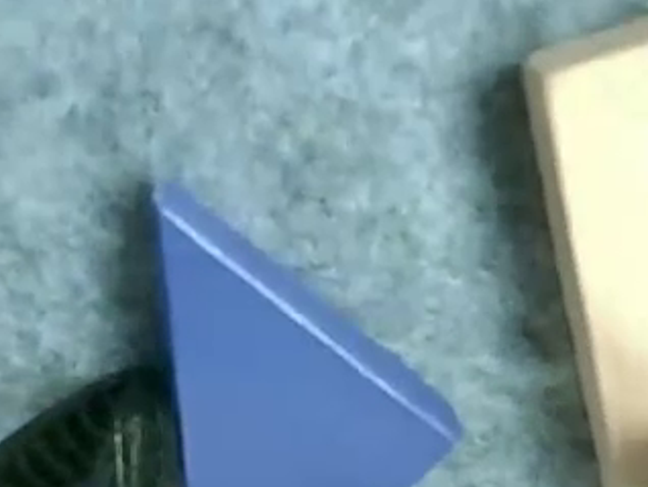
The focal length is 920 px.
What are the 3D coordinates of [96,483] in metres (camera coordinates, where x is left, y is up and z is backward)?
(0.025, -0.027, -0.100)

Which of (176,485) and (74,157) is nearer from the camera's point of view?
(74,157)

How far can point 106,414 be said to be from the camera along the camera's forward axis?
0.352 ft

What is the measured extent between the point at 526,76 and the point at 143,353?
55mm

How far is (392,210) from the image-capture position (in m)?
0.107

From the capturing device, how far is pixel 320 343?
10.3cm

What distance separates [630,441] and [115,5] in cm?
7.8

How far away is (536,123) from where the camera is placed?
99mm

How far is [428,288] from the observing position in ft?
0.368

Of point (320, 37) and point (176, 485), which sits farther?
point (176, 485)

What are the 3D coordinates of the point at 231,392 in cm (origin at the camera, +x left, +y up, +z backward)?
(1.1, -1.7, -10.5)

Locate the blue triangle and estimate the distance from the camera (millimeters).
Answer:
(276, 412), 106 millimeters

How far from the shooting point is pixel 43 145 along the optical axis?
0.100 meters

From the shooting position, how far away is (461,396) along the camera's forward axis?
4.68 inches

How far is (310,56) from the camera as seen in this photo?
99 mm

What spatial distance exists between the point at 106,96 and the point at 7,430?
1.84 inches

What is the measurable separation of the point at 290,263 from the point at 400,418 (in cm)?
2.2
